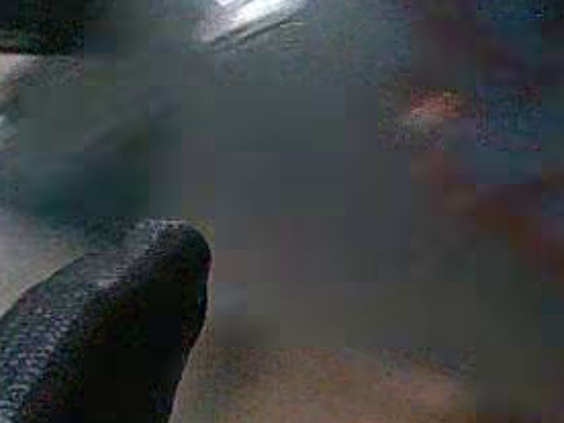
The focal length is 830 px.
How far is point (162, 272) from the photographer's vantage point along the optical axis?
3.71 inches

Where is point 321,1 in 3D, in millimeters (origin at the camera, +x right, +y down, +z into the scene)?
(16, -83, 322)

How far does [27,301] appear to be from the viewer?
8.1cm

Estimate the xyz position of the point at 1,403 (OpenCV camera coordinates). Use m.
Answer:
(-0.022, 0.015, 0.069)

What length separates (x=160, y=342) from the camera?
94mm

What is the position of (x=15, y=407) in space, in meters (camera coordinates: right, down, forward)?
(-0.021, 0.015, 0.069)

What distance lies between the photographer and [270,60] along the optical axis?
310 millimetres

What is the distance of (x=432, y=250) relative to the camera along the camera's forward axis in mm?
260

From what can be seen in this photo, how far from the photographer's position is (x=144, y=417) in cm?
8.8

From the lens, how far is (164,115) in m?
0.30

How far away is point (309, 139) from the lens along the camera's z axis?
28.9cm

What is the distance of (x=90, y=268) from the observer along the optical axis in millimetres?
88
